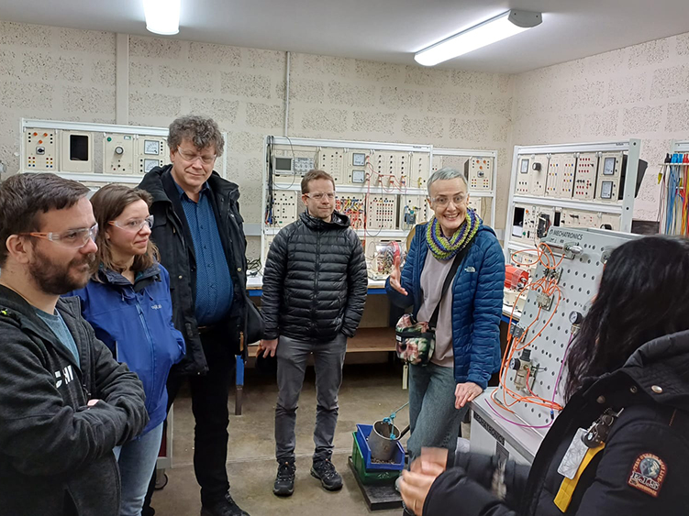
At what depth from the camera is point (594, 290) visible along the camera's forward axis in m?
1.73

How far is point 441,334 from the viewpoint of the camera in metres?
2.40

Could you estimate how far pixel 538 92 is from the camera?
17.7 feet

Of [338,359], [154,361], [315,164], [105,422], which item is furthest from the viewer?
[315,164]

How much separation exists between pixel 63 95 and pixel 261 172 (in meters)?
1.65

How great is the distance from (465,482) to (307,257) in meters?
1.96

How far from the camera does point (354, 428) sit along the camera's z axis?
3993 millimetres

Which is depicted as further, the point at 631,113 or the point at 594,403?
the point at 631,113

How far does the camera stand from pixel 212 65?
5.09m

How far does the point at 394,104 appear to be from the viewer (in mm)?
5500

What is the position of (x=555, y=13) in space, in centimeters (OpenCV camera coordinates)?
(132, -154, 359)

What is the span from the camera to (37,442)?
1223mm

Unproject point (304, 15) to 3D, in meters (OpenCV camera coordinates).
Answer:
(-0.27, -1.64, 3.97)

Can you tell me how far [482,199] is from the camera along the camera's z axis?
5467 millimetres

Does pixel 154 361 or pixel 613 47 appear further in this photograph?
pixel 613 47

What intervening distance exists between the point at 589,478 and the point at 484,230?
152cm

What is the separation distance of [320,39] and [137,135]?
1.60 m

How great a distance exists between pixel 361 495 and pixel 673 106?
3304mm

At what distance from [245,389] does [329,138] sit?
233 cm

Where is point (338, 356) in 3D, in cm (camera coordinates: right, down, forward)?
(-3, 52, 308)

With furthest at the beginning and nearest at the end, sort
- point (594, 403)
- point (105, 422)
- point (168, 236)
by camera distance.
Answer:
point (168, 236) → point (105, 422) → point (594, 403)

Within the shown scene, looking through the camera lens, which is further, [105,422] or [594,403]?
[105,422]

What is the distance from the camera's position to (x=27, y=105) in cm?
482
